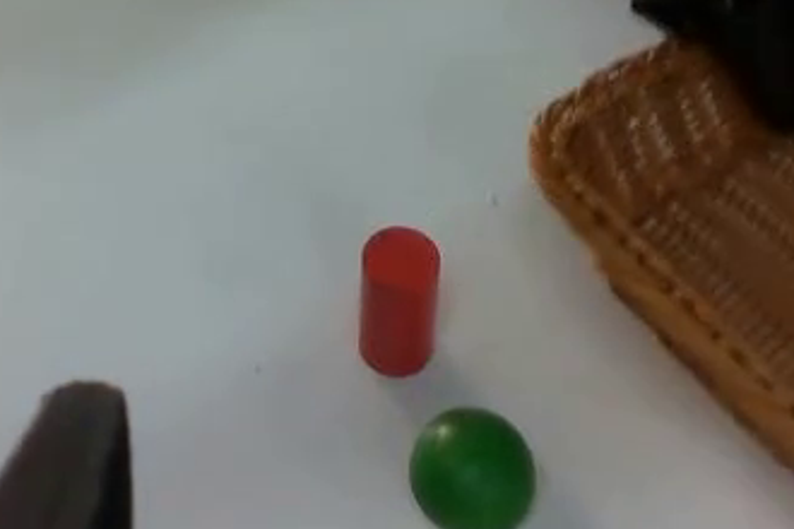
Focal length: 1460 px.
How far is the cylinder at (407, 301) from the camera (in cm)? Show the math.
Actual size ≈ 2.8 cm
Edges: (362, 300), (437, 303)
Size in the image = sqrt((437 - 362)^2 + (303 - 300)^2) = 75 px
Distance = focal length * actual size / size in the image = 1460 * 2.8 / 75 = 54.5 cm
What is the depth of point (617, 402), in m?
0.561
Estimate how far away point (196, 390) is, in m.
0.574
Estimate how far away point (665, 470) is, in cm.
54.1
